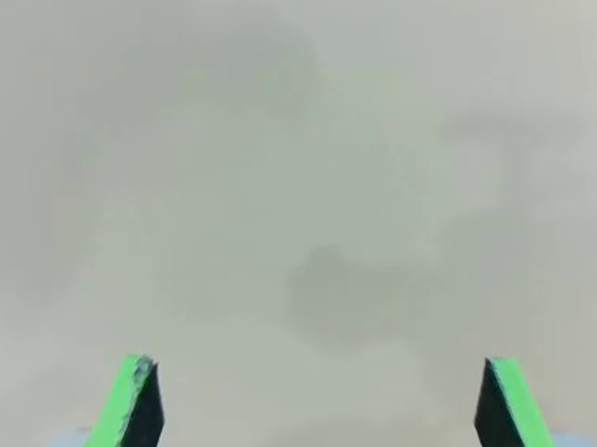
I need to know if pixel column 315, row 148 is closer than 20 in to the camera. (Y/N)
Y
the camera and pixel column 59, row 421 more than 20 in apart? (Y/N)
N
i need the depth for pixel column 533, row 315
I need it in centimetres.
30.2 cm
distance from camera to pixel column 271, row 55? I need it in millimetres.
295 mm
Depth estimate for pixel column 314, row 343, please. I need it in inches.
11.5 in
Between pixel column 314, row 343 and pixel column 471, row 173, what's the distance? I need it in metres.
0.125 m
